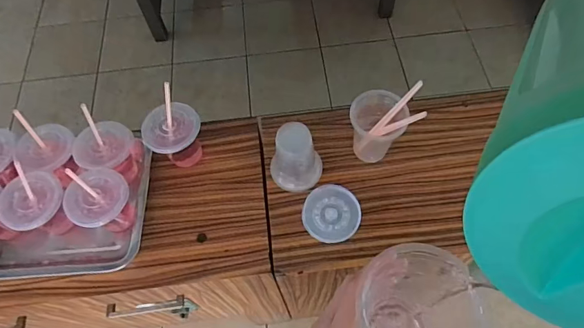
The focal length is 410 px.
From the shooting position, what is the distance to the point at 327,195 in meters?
0.685

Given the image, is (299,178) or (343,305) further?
(299,178)

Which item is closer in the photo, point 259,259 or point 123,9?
point 259,259

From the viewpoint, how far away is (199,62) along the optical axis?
5.298 ft

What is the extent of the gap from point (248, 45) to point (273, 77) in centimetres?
18.8

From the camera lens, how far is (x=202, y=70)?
62.84 inches

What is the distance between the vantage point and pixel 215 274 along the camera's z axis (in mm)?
654

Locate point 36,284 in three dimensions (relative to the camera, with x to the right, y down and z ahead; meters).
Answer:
(-0.381, 0.179, 0.617)

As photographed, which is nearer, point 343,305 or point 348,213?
point 343,305

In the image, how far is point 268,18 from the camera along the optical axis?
5.720 ft

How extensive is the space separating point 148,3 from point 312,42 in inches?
25.40

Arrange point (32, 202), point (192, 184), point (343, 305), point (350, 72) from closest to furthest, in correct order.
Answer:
point (343, 305), point (32, 202), point (192, 184), point (350, 72)

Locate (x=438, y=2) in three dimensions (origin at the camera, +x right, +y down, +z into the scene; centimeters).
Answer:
(61.6, -68.0, 170.7)

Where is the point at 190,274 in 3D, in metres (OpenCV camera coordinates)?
(-0.159, 0.174, 0.650)

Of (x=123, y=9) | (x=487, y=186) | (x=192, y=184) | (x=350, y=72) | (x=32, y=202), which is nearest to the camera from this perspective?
(x=487, y=186)

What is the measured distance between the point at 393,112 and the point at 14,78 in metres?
1.607

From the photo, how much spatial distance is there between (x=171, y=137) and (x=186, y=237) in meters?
0.164

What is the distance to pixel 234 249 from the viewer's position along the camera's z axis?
0.669 metres

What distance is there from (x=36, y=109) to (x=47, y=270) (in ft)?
3.692

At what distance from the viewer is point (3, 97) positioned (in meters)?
1.560

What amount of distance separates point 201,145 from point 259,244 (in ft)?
0.696

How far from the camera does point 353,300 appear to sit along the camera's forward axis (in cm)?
28.3

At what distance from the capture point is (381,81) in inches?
61.49
